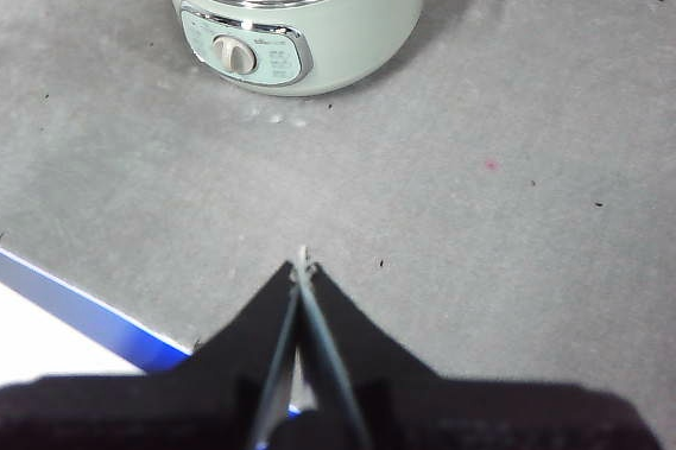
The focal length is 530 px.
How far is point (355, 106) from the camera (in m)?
0.52
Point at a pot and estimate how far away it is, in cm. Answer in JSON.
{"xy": [276, 40], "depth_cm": 43.1}
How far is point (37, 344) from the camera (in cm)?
44.3
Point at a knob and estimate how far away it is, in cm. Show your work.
Location: (233, 52)
Endpoints: (216, 37), (251, 71)
Size in the image = sqrt((251 - 216)^2 + (71 - 37)^2) = 49 px
Actual size ≈ 4.0 cm
Depth = focal length * actual size / size in the image = 530 * 4.0 / 49 = 43.3 cm
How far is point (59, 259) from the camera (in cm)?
47.3
